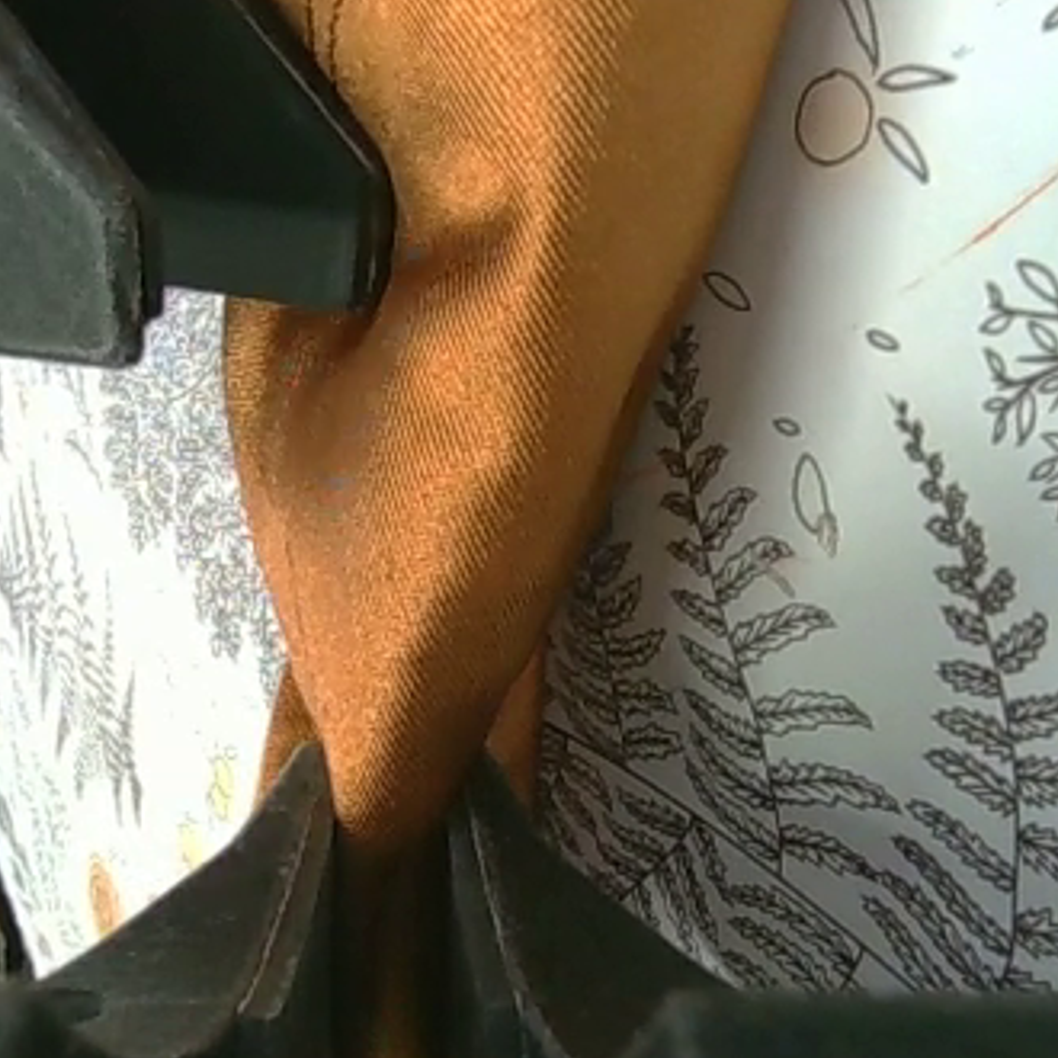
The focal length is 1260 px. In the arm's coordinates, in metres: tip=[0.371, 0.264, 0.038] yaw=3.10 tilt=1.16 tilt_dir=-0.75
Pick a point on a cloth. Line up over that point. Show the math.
Cloth: pixel (540, 1)
Where the gripper would land: (553, 738)
Error right in the picture ≈ 0.040 m
Error up in the picture ≈ 0.076 m
Picture right, in the arm's axes = (cos(yaw), sin(yaw)) = (cos(3.10), sin(3.10)) = (-0.999, 0.042)
Picture up, in the arm's axes = (-sin(yaw), cos(yaw)) = (-0.042, -0.999)
Move = error right × picture right + error up × picture up = 0.040 × (-0.999, 0.042) + 0.076 × (-0.042, -0.999) = (-0.043, -0.074) m
Target = tip + move = (0.371, 0.264) + (-0.043, -0.074) = (0.328, 0.190) m
Length of the move = √((-0.043)² + (-0.074)²) = 0.086 m
Lined up before moving (within 0.02 m)? 0.086 ≥ 0.02, so no
